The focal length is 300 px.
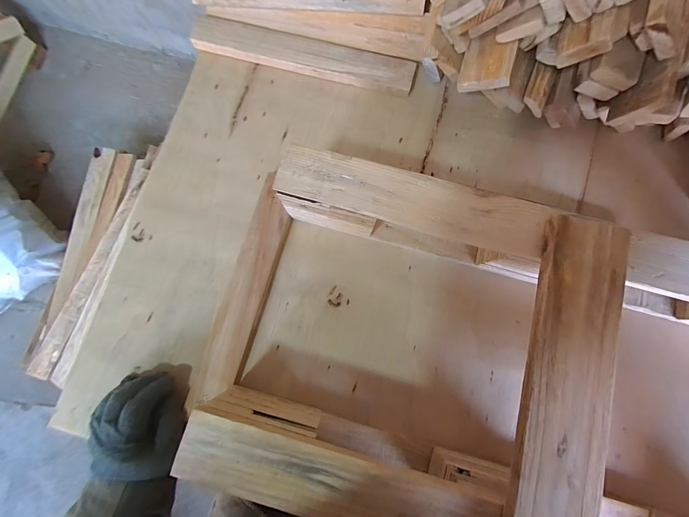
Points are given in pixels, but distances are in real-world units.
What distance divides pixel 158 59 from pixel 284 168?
1.297 metres

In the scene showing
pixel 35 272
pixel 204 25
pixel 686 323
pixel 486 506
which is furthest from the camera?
pixel 35 272

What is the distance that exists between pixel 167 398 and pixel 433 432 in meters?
0.338

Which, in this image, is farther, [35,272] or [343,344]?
[35,272]

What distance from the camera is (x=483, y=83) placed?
369 millimetres

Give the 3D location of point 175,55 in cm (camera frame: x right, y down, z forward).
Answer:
(-67.2, -80.6, 117.5)

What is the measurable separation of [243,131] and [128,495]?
1.554 ft

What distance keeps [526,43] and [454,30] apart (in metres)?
0.100

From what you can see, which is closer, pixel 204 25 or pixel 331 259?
pixel 331 259

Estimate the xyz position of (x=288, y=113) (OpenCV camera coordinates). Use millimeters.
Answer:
(-87, -225, 460)

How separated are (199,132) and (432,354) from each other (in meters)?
0.470

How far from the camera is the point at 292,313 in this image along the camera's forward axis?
0.410 meters

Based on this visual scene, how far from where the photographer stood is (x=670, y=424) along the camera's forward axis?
1.268ft

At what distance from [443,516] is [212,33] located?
0.689 m

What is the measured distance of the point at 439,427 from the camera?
0.386m

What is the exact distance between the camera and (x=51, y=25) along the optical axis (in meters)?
1.303

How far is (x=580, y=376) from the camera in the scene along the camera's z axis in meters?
0.274

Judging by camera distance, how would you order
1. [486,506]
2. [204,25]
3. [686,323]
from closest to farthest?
1. [486,506]
2. [686,323]
3. [204,25]

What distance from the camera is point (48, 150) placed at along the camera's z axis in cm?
117.7

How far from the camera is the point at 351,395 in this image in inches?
15.51

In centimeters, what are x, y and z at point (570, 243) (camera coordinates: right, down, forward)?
(22.3, -1.5, 29.1)

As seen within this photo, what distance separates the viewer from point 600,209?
43.0cm

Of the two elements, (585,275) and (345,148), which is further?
(345,148)
